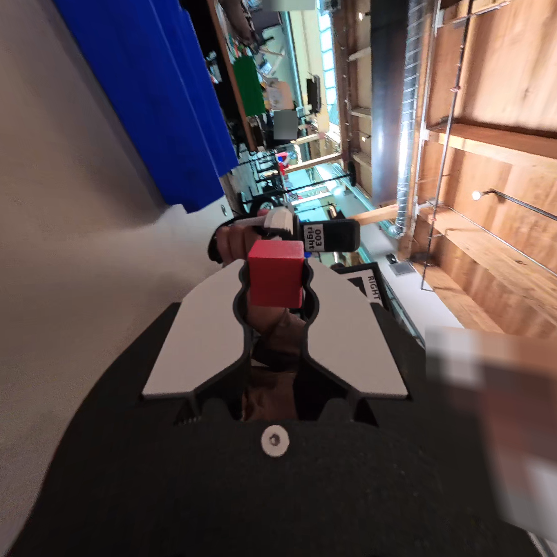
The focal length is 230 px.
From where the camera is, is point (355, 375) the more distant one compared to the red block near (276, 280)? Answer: no
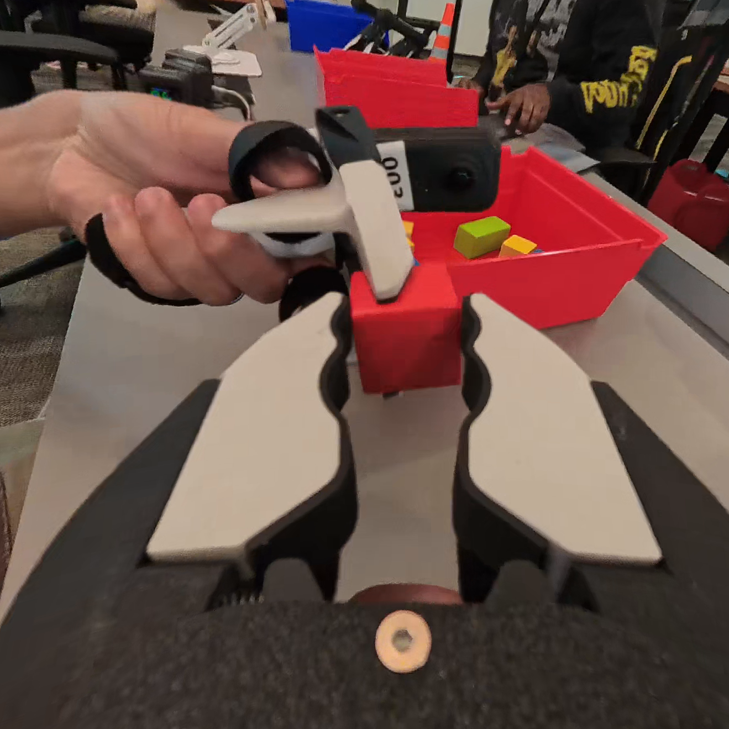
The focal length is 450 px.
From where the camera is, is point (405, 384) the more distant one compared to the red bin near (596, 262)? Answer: no
